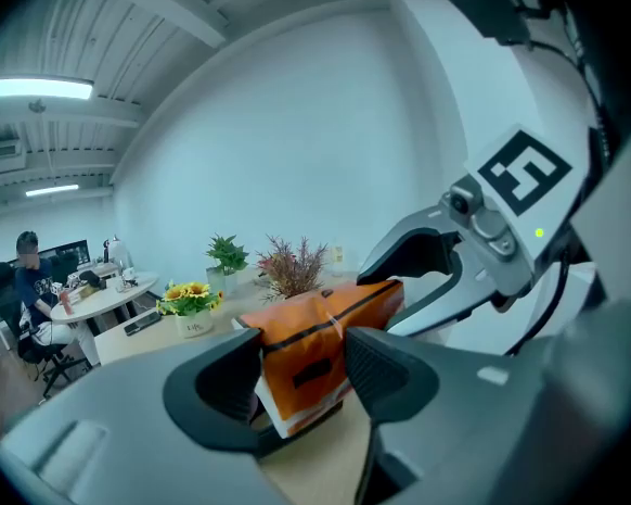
camera depth of point (x=432, y=307) (centimetres):
11
the orange wrap at (x=325, y=333) z-depth (centimetres):
10
closer to camera (point (x=318, y=199) vs point (x=389, y=250)):
point (x=389, y=250)
